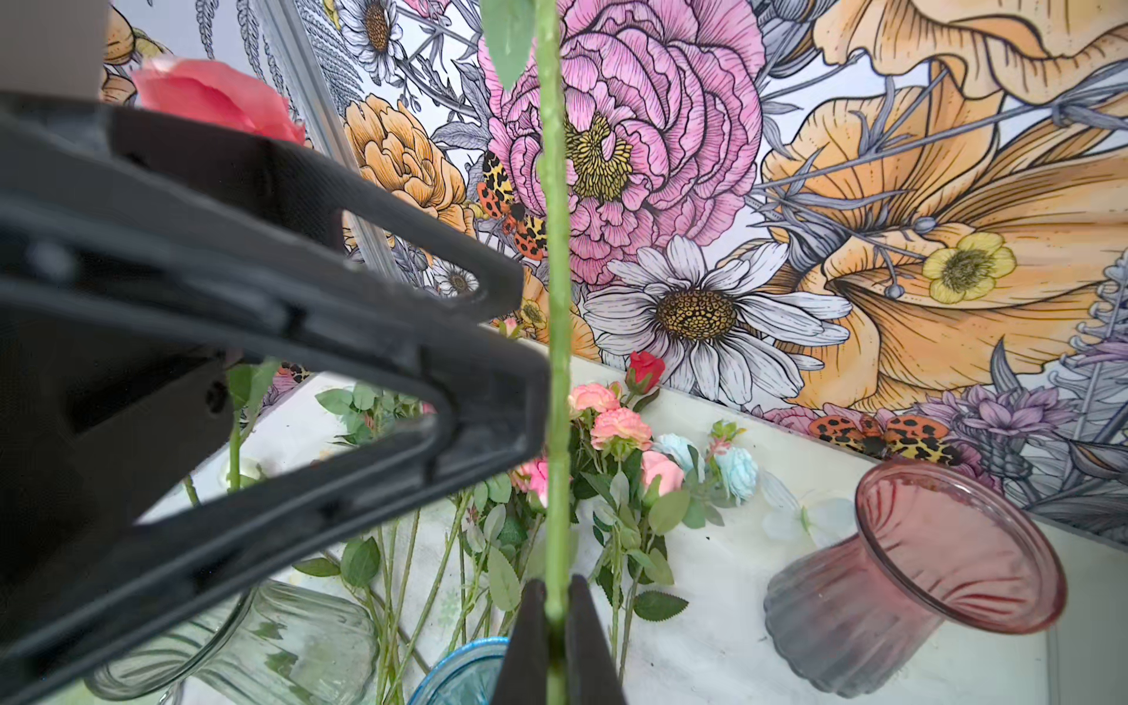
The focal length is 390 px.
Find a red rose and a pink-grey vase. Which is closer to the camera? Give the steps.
Red rose: pixel (644, 373), depth: about 58.9 cm
Pink-grey vase: pixel (852, 593), depth: about 28.4 cm
Compare the depths: 28.4 < 58.9
Answer: pink-grey vase
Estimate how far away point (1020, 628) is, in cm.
20.9
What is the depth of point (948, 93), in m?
0.304
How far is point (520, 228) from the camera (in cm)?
60.2
